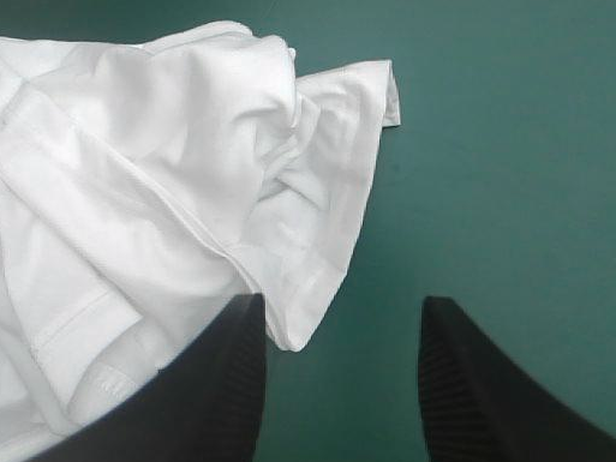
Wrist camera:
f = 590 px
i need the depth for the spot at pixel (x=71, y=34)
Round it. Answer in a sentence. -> Seen from the camera, the spot at pixel (x=71, y=34) lies at a depth of 32 cm.
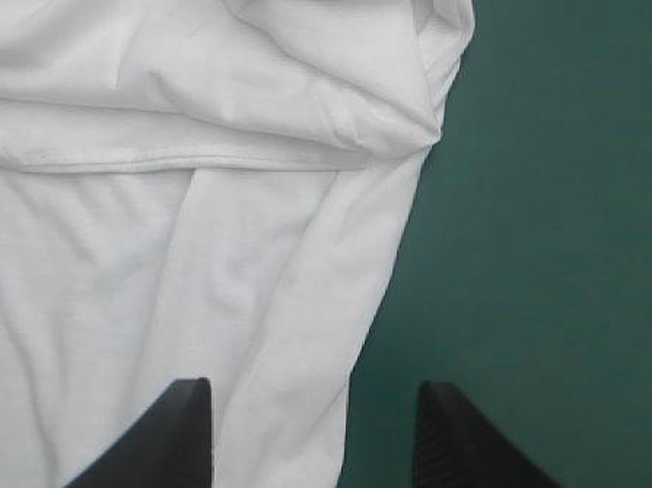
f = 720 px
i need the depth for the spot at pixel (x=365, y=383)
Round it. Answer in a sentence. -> Seen from the camera, the spot at pixel (x=365, y=383) lies at a depth of 33 cm.
